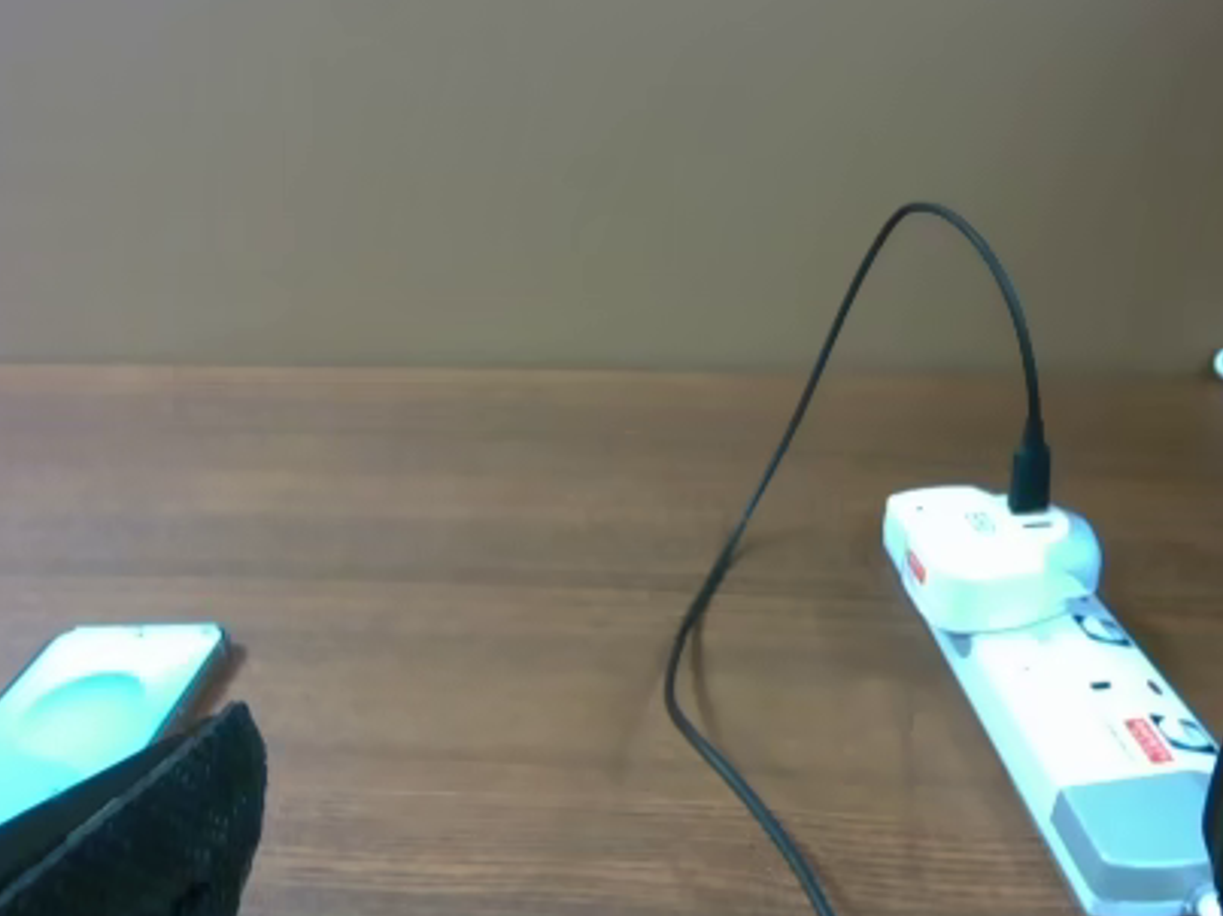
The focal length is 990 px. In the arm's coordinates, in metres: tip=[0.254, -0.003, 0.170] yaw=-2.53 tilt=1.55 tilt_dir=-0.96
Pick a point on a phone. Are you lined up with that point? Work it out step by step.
Phone: pixel (101, 693)
Going straight down, the gripper lands: below the image
Gap right in the image ≈ -0.230 m
Gap up in the image ≈ 0.203 m
Image right, in the arm's axes = (cos(yaw), sin(yaw)) = (cos(-2.53), sin(-2.53)) = (-0.819, -0.574)
Image up, in the arm's axes = (-sin(yaw), cos(yaw)) = (0.574, -0.819)
Move = gap right * image right + gap up * image up = -0.230 * (-0.819, -0.574) + 0.203 * (0.574, -0.819) = (0.305, -0.034) m
Target = tip + move = (0.254, -0.003) + (0.305, -0.034) = (0.559, -0.037) m
Distance to move = sqrt(0.305^2 + (-0.034)^2) = 0.307 m
Lined up (within 0.02 m)? 0.307 >= 0.02, so no
